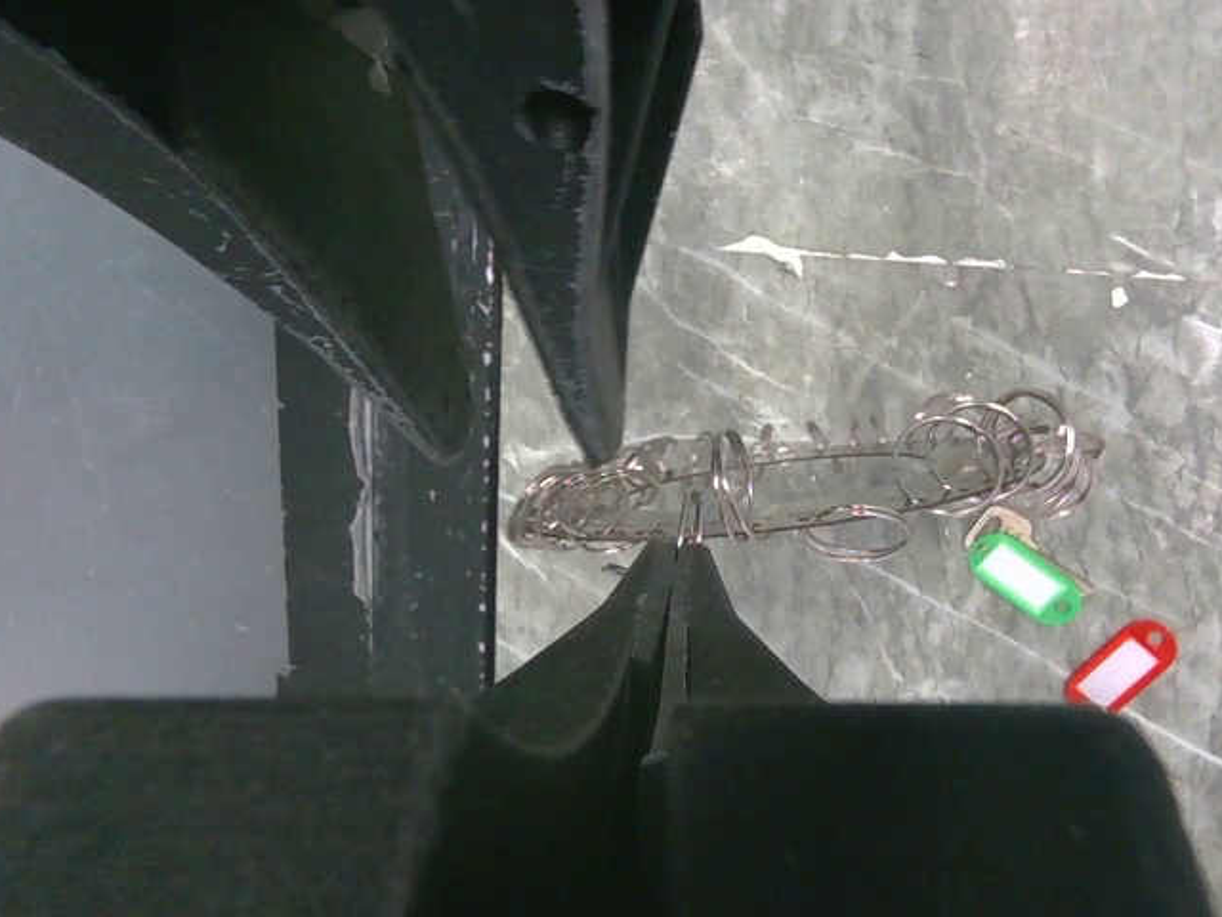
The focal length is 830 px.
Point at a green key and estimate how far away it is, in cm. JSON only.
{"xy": [1016, 572], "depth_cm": 33.4}
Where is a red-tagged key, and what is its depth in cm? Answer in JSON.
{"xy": [1135, 658], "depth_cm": 32.8}
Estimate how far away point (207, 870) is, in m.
0.029
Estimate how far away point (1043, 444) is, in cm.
32.4
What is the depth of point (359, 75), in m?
0.126
